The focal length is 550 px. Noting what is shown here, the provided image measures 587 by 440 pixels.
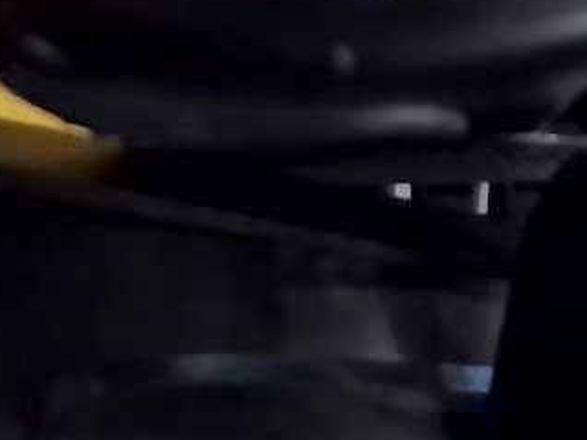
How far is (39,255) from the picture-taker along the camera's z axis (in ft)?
0.32

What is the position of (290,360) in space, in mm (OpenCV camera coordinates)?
(-1, 24, 93)

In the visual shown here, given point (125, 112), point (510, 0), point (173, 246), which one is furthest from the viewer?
point (173, 246)

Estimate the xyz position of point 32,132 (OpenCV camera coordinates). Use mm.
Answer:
(-40, -13, 99)

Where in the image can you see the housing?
[149,431]

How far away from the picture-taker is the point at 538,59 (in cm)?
4.8

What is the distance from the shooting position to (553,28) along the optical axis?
4.6 cm

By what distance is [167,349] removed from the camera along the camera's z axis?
9.6 cm

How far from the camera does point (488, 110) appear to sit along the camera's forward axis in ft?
0.17

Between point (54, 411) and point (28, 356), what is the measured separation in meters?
0.01

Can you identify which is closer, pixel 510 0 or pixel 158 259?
pixel 510 0

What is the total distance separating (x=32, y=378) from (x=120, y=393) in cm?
1.5

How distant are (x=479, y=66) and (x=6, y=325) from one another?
87 millimetres

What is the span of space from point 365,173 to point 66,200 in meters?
0.04

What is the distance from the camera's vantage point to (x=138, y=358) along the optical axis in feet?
0.32

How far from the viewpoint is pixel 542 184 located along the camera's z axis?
7.3 centimetres

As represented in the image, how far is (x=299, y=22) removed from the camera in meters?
0.05

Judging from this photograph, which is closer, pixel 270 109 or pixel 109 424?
pixel 270 109
